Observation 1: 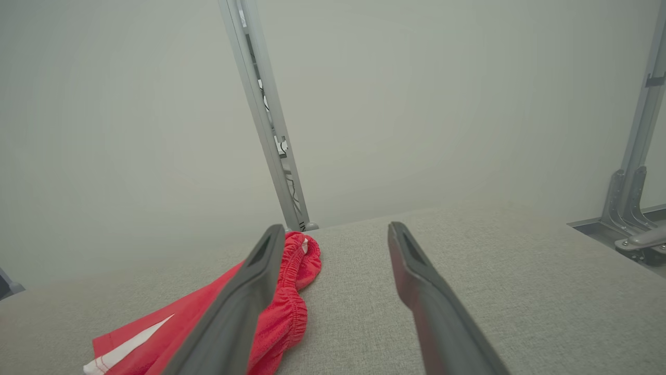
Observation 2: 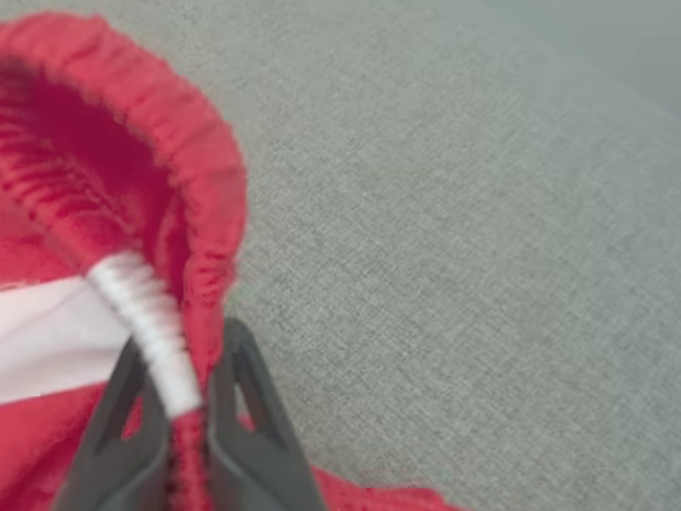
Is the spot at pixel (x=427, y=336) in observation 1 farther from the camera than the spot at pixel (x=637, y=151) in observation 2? Nope
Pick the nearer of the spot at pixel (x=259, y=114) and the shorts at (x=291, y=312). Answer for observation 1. The shorts at (x=291, y=312)
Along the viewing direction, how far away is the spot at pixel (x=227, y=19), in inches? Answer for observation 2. About 9.6 inches
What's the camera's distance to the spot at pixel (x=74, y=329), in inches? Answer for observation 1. About 11.8 inches
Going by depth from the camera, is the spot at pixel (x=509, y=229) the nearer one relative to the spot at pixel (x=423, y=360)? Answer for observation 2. Nope
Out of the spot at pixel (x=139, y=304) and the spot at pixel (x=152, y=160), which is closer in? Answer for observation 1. The spot at pixel (x=139, y=304)
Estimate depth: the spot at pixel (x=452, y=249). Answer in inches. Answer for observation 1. About 13.2 inches
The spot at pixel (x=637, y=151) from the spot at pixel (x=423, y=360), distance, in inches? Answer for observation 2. About 4.2 inches
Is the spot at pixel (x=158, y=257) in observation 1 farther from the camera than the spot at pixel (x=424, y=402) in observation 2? Yep
